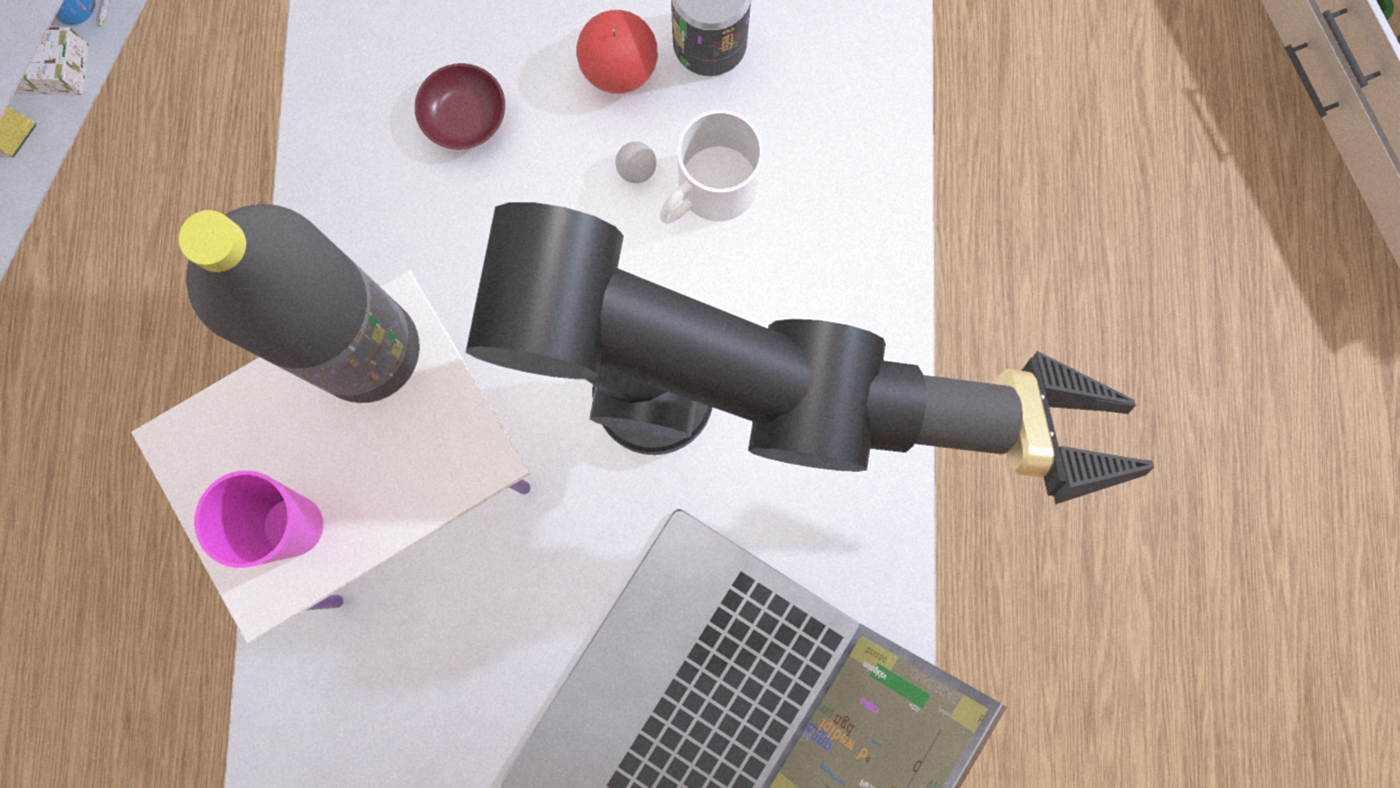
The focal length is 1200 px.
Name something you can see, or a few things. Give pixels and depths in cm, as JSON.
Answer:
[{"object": "bottle", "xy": [297, 301], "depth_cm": 70.6}, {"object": "can", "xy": [710, 34], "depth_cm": 109.6}]

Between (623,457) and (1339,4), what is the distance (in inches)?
57.39

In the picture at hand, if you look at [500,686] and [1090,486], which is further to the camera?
[500,686]

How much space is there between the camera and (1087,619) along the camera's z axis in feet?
6.62

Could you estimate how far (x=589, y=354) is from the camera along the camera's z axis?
751mm

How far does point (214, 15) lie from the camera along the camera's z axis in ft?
7.15

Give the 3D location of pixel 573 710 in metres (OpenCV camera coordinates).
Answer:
(-0.114, 0.285, 1.085)

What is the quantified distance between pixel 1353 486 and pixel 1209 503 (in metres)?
0.25

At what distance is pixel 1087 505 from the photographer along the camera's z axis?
2047 millimetres

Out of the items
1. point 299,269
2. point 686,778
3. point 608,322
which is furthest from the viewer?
point 686,778

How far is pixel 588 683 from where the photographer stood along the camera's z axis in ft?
3.57

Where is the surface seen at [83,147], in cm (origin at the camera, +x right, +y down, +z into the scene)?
(-109.5, -43.8, 214.0)

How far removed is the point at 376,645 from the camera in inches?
43.51

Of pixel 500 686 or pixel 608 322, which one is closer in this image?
pixel 608 322

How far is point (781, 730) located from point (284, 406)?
1.685ft

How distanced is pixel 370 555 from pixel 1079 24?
1757 millimetres

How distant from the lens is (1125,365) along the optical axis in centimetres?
208.5

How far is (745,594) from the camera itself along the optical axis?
1.10 metres
